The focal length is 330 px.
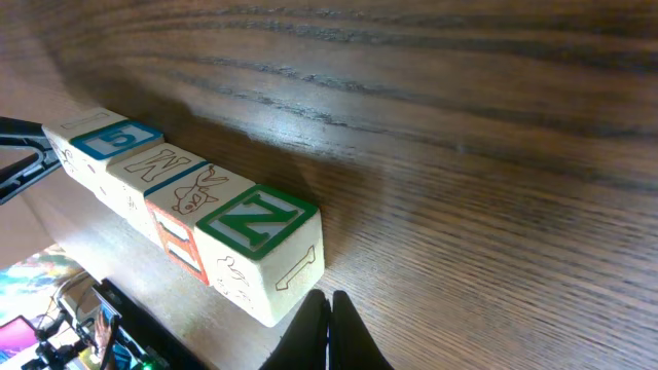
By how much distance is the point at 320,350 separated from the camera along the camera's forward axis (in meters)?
0.068

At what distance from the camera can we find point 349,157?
92mm

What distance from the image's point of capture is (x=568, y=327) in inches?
3.00

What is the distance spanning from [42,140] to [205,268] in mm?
130

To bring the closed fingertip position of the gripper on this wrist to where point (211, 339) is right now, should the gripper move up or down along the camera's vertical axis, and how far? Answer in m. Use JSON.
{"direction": "down", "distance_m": 0.099}

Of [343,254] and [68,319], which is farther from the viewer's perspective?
[68,319]

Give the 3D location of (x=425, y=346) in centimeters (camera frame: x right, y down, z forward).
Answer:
(3.3, 5.5, 11.2)

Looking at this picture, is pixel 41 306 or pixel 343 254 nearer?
pixel 343 254

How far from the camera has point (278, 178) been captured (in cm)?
11.7

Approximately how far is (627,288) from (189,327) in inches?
13.19

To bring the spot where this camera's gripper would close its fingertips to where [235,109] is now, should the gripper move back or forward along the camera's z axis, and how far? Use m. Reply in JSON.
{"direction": "forward", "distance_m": 0.018}

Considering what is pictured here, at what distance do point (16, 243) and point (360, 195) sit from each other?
0.902 metres

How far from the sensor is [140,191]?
0.396ft

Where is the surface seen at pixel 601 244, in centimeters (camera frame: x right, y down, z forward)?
(5.3, 1.2, 6.3)

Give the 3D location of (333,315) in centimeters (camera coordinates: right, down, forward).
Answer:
(0.2, 3.0, 7.7)

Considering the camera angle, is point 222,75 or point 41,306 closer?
point 222,75

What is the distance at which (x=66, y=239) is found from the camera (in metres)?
0.583

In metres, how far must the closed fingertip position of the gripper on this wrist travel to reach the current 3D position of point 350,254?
0.022

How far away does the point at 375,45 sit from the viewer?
72 millimetres

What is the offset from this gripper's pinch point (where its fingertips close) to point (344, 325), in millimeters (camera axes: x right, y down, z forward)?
(4, -5, -24)

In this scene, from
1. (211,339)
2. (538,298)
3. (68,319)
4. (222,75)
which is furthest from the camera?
(68,319)

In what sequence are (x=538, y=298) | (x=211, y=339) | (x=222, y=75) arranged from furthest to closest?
(x=211, y=339), (x=222, y=75), (x=538, y=298)

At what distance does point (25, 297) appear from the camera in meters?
1.981

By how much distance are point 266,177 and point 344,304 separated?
57 mm

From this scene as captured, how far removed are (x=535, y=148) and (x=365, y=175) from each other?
0.041 metres

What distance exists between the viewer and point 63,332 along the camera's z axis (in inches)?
74.46

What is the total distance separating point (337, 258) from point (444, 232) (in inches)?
1.75
